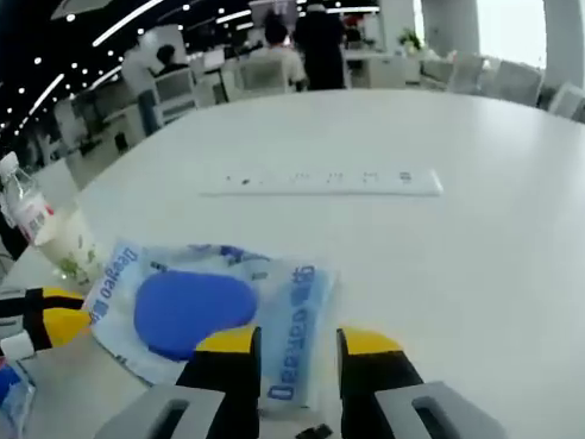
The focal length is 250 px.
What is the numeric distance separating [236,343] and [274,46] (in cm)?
241.7

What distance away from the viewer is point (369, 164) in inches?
12.09

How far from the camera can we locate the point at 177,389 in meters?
0.057

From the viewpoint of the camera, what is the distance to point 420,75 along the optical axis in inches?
93.18

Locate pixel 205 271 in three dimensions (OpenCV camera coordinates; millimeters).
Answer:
(-73, 44, 199)

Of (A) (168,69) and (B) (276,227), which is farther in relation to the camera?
(A) (168,69)

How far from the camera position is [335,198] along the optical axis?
262mm

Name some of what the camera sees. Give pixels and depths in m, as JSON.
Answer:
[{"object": "white table", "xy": [482, 248], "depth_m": 0.171}]

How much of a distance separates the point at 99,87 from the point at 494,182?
539.8cm

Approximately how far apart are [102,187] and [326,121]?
511 mm

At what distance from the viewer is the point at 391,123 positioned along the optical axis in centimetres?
42.7

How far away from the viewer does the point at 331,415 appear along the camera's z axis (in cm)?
10.5

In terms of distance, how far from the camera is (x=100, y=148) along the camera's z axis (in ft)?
11.801

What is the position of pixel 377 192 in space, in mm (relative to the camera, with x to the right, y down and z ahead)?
(90, -29, 257)

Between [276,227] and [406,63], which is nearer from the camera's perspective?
[276,227]

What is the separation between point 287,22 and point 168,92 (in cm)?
163.2

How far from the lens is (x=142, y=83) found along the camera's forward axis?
2484 mm

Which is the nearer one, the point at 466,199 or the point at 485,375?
the point at 485,375
